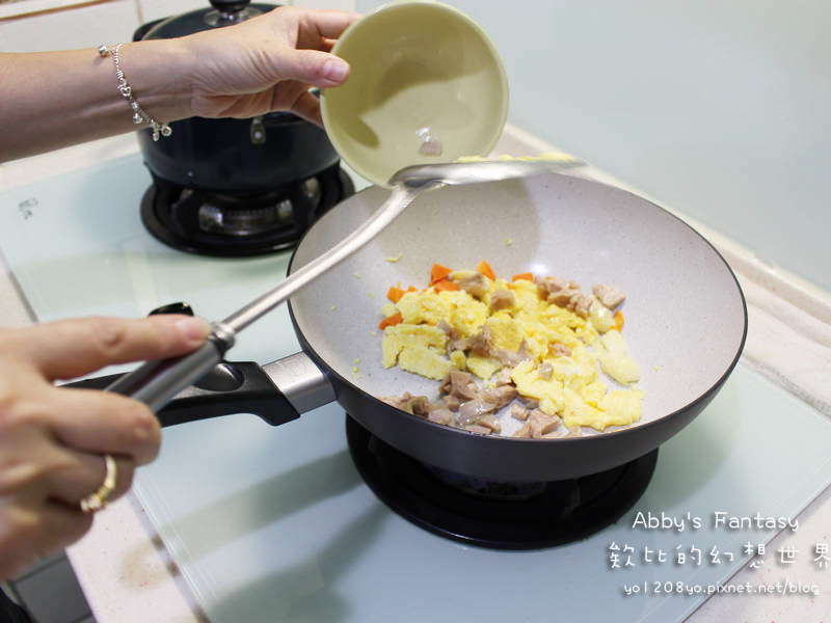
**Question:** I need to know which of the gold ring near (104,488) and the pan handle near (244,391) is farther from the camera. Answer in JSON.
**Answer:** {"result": "pan handle"}

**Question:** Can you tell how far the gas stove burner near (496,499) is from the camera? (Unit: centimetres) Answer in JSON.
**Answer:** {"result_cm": 54.1}

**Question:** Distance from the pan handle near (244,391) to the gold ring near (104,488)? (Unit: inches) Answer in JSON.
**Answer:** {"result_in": 5.0}

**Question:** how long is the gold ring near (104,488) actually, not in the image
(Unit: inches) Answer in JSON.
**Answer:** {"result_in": 0.9}

